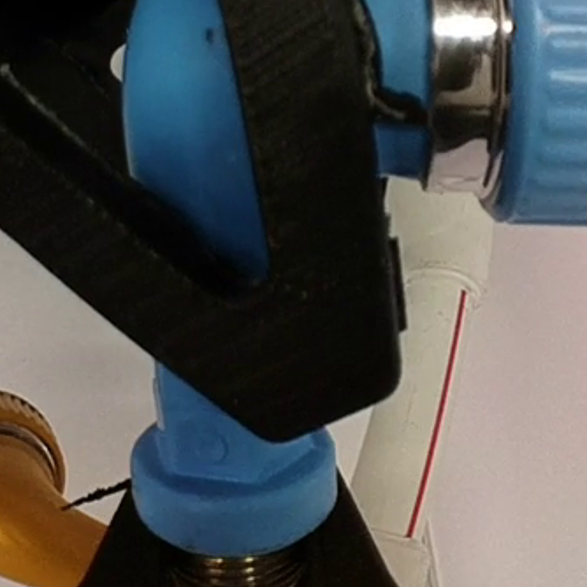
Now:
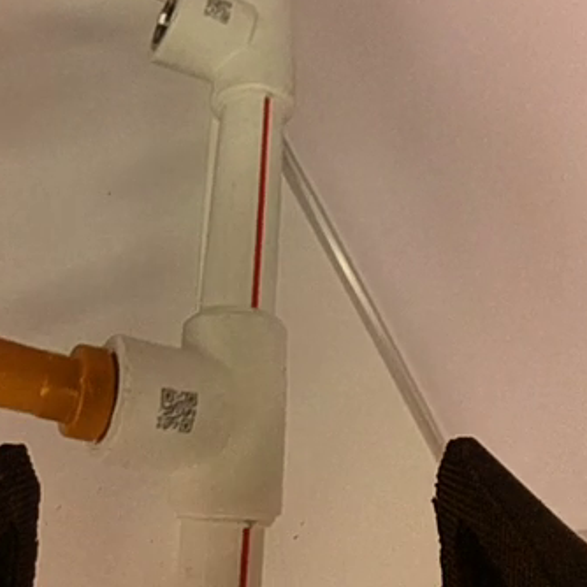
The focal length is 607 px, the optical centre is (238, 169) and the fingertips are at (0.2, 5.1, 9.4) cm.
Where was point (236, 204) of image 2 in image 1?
[412, 415]
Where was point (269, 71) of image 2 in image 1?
[471, 260]
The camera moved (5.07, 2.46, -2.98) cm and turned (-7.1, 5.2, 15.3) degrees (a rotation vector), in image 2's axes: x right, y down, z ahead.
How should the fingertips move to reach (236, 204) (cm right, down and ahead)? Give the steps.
In image 1: (412, 415)
Lens distortion: too large to triangulate
Depth ≈ 20.3 cm
Right of the camera = (x − centre x) × depth / focal length = (236 − 238) × 20.3 / 607 = -0.1 cm
Down from the camera = (y − centre y) × depth / focal length = (204 − 169) × 20.3 / 607 = 1.2 cm
Offset = (right, down, depth) − fingertips = (-0.1, 1.2, 20.3) − (0.2, 5.1, 9.4) = (-0.3, -3.9, 10.9) cm
Would closing now pinch that exact spot? no
